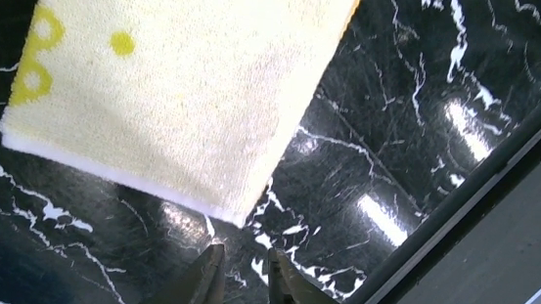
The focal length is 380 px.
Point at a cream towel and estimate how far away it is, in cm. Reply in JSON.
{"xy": [165, 81], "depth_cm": 17.0}
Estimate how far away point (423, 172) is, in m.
0.255
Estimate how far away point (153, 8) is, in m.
0.157
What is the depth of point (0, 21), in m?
0.159
